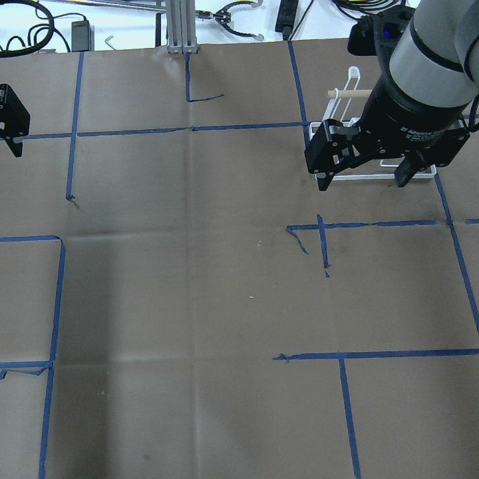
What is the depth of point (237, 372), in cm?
77.4
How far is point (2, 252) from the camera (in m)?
0.890
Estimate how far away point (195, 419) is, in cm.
74.5
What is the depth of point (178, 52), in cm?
105.5
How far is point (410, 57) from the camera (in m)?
0.353
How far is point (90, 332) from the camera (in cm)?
81.3
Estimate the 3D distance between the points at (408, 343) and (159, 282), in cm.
43.5
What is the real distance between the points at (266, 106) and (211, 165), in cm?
18.6
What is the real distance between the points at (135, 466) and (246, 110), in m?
0.715
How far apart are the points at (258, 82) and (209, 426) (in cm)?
72.2
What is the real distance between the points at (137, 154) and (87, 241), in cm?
21.3
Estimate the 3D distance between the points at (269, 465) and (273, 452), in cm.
1.9
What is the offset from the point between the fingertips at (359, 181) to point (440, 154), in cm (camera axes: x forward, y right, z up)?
-4.9, 6.7, 2.3
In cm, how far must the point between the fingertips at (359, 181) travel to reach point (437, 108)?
17.2
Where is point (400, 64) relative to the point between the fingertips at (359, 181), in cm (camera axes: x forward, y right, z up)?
-17.8, -3.6, 7.0
